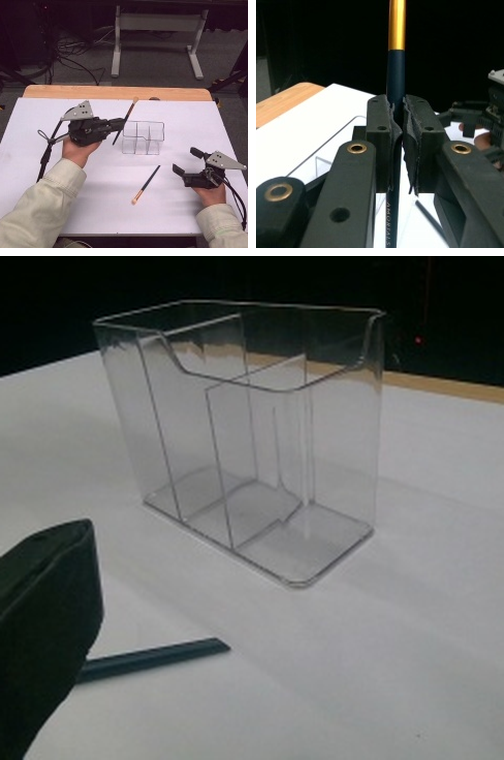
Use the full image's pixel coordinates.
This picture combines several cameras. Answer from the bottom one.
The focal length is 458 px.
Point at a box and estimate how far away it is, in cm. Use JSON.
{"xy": [244, 435], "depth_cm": 17.1}
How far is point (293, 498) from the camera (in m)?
0.172
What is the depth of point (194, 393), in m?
0.182
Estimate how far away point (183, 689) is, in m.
0.158
